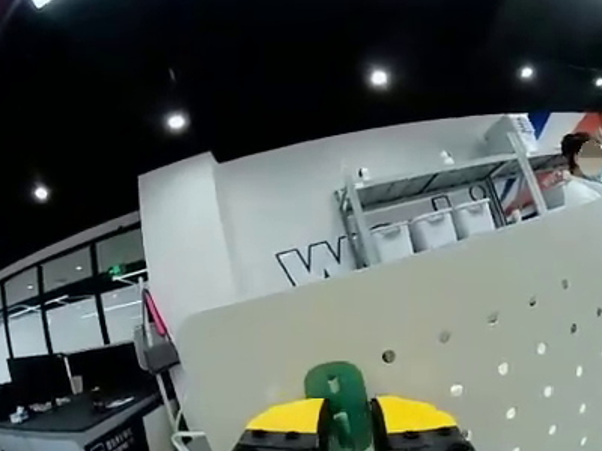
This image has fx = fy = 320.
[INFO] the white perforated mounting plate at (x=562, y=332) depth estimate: 0.115 m
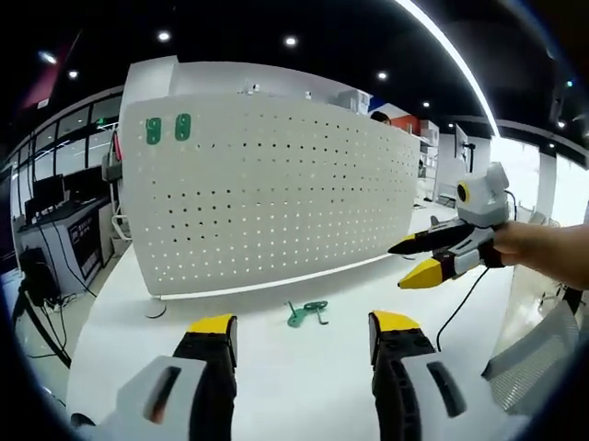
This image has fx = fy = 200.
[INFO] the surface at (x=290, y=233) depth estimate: 0.378 m
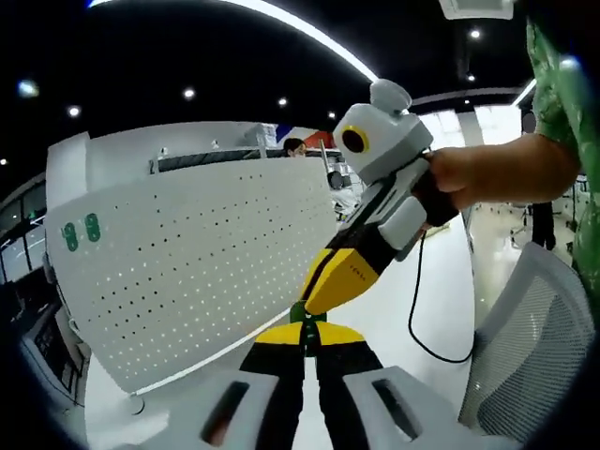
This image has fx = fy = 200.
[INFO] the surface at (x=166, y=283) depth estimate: 0.268 m
